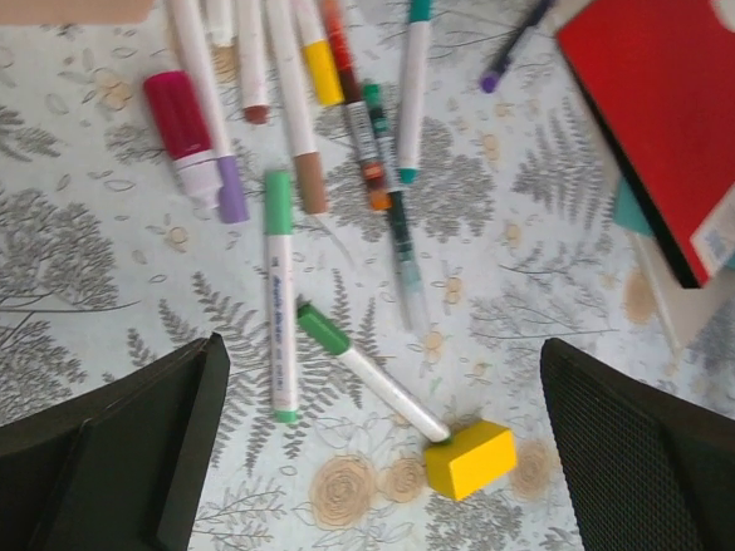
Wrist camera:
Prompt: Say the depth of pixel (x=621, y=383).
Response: 10.2 cm.

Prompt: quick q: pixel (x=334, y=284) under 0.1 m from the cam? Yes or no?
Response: No.

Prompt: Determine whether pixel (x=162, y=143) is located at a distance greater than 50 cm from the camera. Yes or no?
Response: No.

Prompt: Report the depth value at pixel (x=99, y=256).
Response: 23.2 cm.

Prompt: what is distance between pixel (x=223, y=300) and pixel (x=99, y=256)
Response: 5.6 cm.

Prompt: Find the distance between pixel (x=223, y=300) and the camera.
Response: 25.9 cm.

